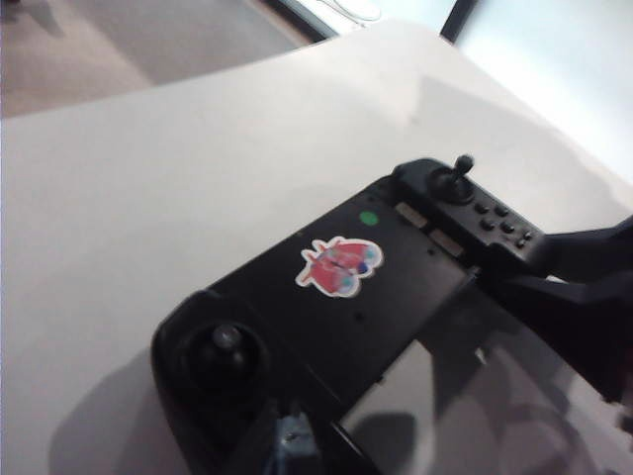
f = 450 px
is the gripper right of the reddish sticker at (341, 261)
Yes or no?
No
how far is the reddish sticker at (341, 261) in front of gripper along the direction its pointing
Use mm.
Approx. 129 mm
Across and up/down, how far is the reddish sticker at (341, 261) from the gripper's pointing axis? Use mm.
16 mm to the right / 41 mm down
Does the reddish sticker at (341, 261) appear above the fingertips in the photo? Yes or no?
Yes
